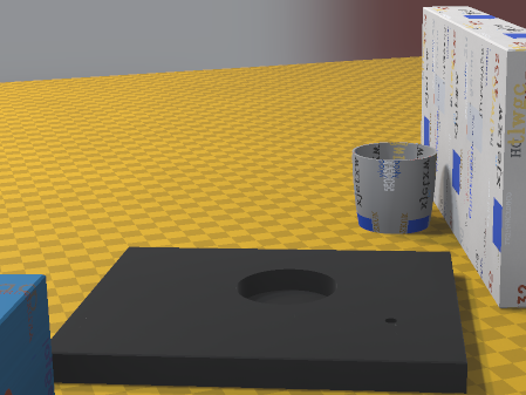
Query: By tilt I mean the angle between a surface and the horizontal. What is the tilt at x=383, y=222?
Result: about 82°
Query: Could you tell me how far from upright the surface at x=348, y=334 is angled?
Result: about 90°
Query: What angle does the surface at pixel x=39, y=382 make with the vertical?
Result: about 0°
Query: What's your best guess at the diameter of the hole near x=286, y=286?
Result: about 4 centimeters
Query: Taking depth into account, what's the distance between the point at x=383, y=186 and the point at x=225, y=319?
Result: about 16 centimeters
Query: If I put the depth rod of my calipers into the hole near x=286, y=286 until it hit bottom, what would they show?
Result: about 1 centimeter
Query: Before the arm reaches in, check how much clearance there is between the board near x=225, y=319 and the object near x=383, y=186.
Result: about 6 centimeters
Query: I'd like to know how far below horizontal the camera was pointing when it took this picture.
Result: about 15°
